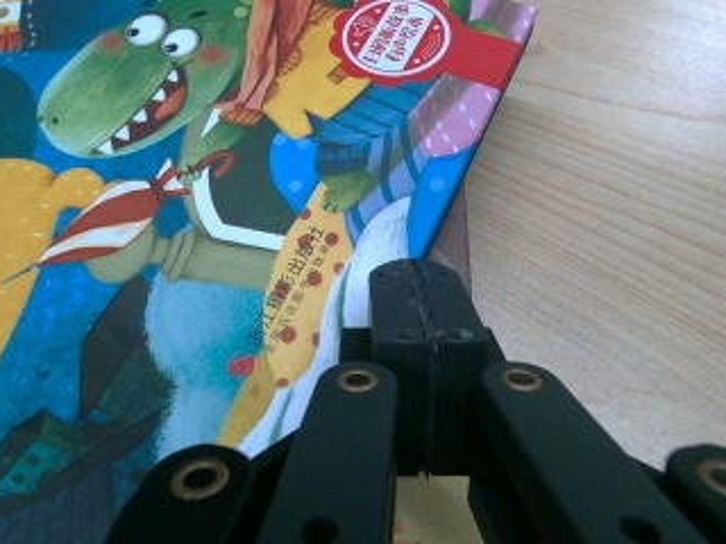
farther from lens, the green crocodile drawing at pixel (x=132, y=87) or pixel (x=402, y=304)	green crocodile drawing at pixel (x=132, y=87)
3D distance between pixel (x=284, y=323) and pixel (x=402, y=304) (centimeters)	6
range to pixel (x=259, y=350) (centimeters)	13
lens-to-pixel (x=37, y=277) distance (centimeters)	16
pixel (x=284, y=323) z-depth (centimeters)	14
deeper of pixel (x=255, y=193) and pixel (x=146, y=409)	pixel (x=255, y=193)
